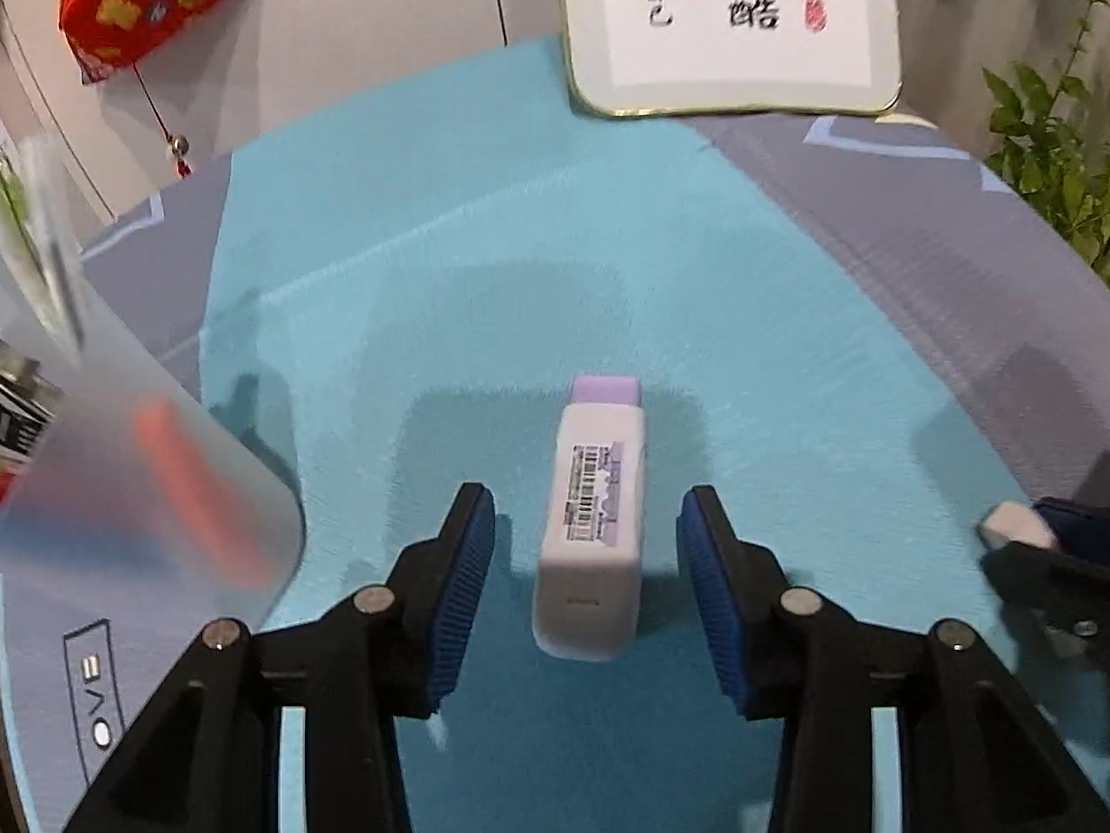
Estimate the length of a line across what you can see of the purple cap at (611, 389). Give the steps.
Physical span ~ 1.9 cm
Endpoints: (573, 388), (640, 391)
Apparent span = sqrt((640 - 573)**2 + (391 - 388)**2) = 67 px
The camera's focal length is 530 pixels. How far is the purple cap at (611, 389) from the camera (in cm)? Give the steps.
Depth = focal length * physical span / apparent span = 530 * 1.9 / 67 = 15.0 cm
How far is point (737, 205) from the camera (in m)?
0.209
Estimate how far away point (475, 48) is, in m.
0.492
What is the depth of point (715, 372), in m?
0.163
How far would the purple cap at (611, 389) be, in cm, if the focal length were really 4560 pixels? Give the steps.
Depth = focal length * physical span / apparent span = 4560 * 1.9 / 67 = 129.3 cm
